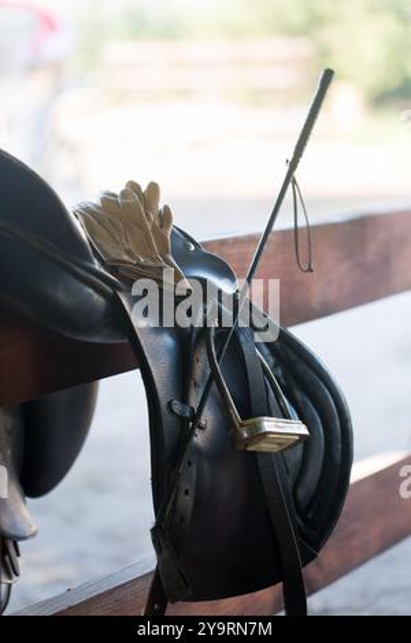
Query: Using depth, how far is point 185,253 from the tan leather glove at pixel 158,222? I need it in m.
Result: Best guess: 0.08 metres.
Query: Estimate the real-world distance between the black leather strap at pixel 276,487 and the stirrup iron at pixel 255,426. I need it in m.
Result: approx 0.16 metres
Query: distance from camera to the stirrup iron? I need it in m.
Result: Maybe 1.84 metres.
Query: Is the camera more than 0.8 metres away from the tan leather glove at pixel 158,222? Answer yes or no.
Result: yes
Query: Does the black leather strap at pixel 276,487 fall at a range of less than 1 metre from the camera? Answer yes or no.
Result: no
Query: Looking at this photo, what's the depth of point 159,363? I need it in m.
Result: 1.92 metres, roughly.
Query: Point 185,253 is how far from the camera? I need it in m.
Result: Approximately 2.15 metres.
